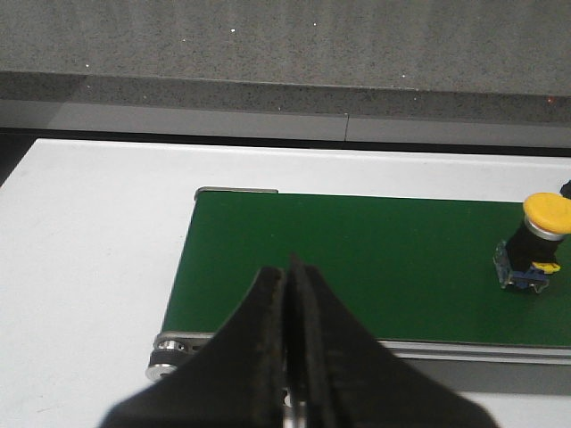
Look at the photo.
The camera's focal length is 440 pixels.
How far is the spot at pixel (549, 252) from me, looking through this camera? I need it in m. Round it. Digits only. 0.31
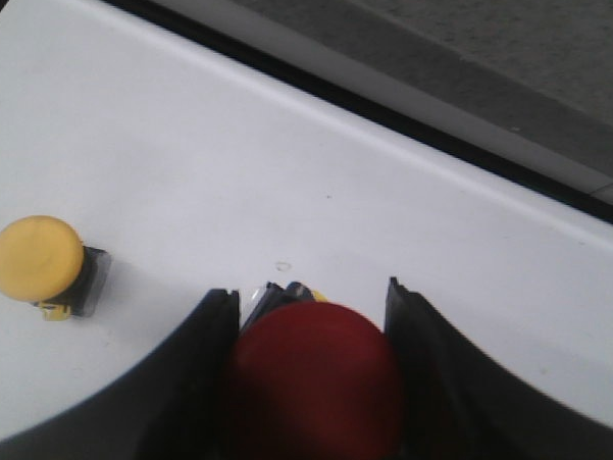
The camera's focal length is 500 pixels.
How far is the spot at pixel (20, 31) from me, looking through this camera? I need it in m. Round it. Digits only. 0.31
